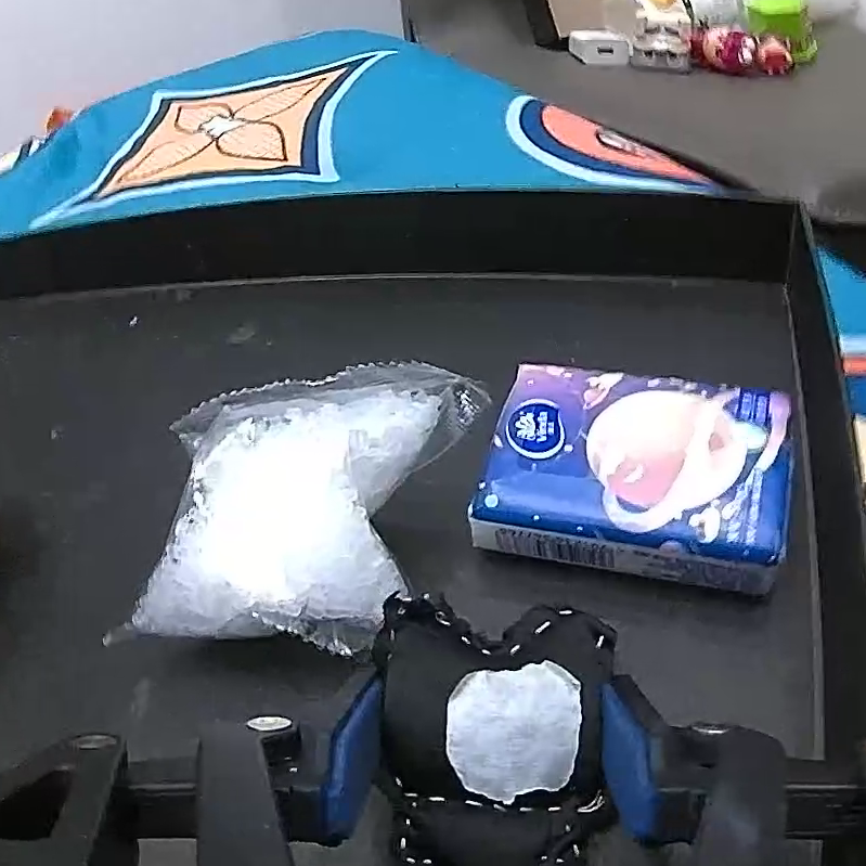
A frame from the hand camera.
Q: Would lifting the purple tissue pack straight up in the picture leave it on the right side of the image?
A: yes
Q: If this photo were rotated 360 degrees, which side would the black tray at (64,388) be on, left or right?
A: left
